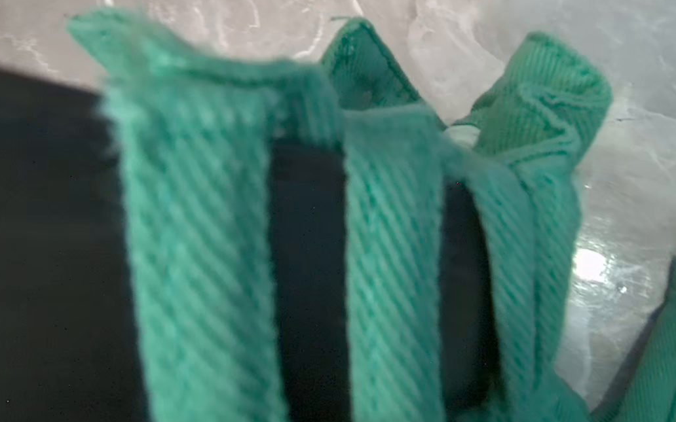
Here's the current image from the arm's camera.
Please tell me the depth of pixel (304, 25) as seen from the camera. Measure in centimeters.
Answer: Around 23.6 cm.
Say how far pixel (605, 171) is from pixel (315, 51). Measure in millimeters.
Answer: Around 153 mm.
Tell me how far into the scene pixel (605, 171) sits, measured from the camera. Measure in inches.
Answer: Around 6.7 in.
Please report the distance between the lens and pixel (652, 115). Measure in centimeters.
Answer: Around 16.6 cm.
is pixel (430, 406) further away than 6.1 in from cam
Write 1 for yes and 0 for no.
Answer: 0
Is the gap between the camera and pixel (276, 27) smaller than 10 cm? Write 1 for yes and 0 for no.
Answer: 0
